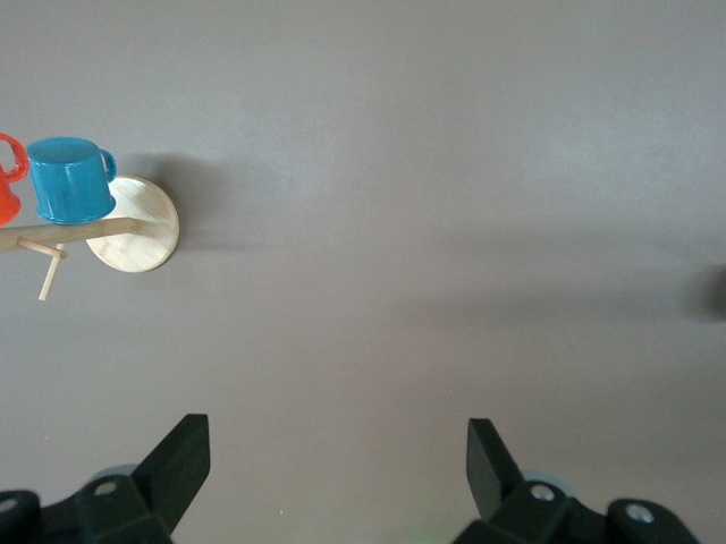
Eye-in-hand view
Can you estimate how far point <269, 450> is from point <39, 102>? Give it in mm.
approx. 575 mm
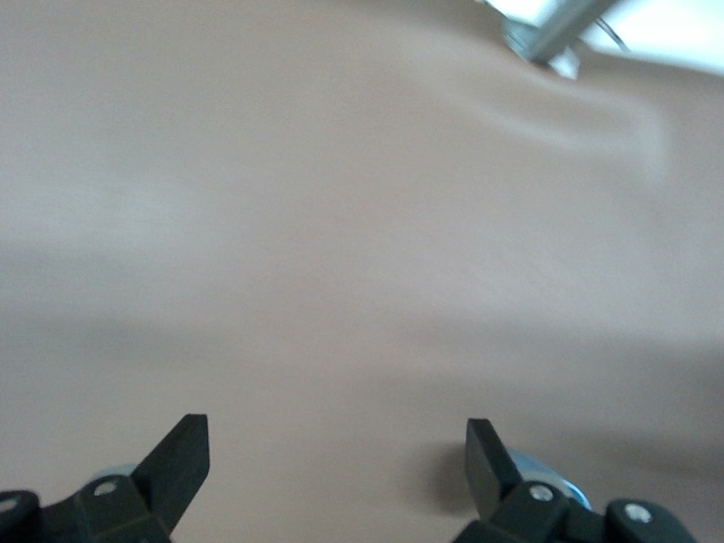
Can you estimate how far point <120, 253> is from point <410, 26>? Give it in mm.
approx. 377 mm
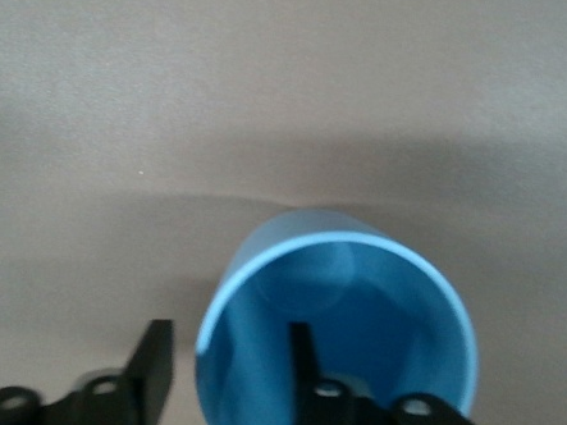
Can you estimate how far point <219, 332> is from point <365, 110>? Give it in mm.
approx. 130 mm
